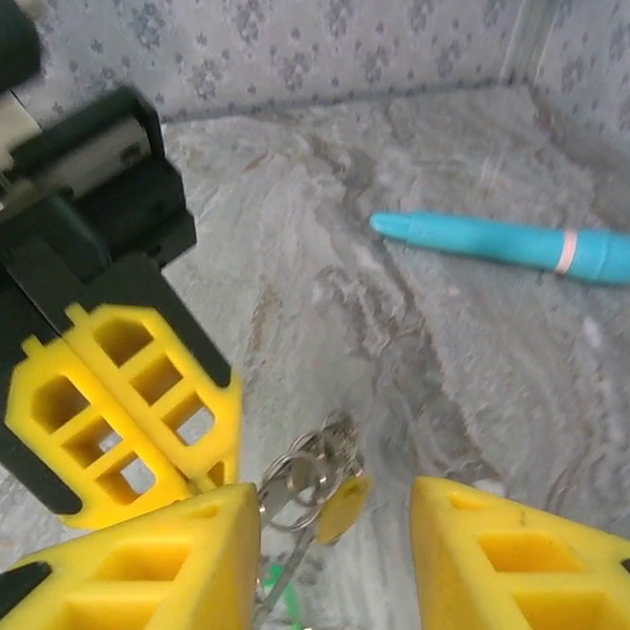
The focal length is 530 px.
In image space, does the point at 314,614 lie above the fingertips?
no
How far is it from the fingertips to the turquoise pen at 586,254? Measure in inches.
16.3 inches
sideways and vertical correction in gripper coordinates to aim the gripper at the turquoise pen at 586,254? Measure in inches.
8.4 inches right, then 3.0 inches down
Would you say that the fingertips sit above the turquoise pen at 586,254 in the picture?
no
